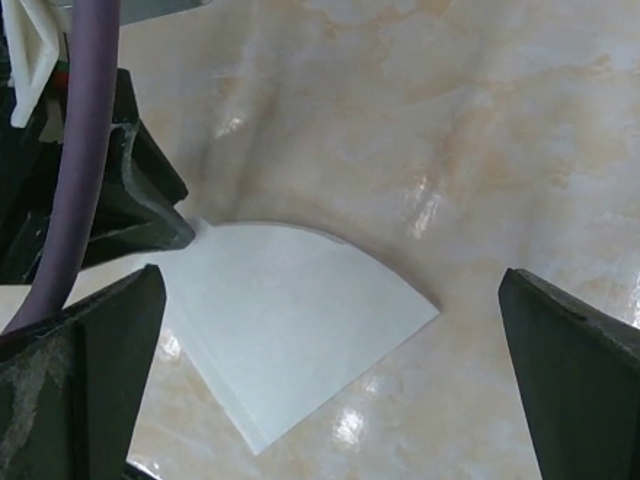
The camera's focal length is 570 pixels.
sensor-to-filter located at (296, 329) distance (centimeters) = 28.2
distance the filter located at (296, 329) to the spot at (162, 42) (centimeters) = 16.6
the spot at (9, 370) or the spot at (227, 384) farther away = spot at (227, 384)
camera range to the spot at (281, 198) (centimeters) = 28.2
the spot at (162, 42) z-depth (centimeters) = 30.0
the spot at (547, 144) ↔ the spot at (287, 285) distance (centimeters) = 13.7
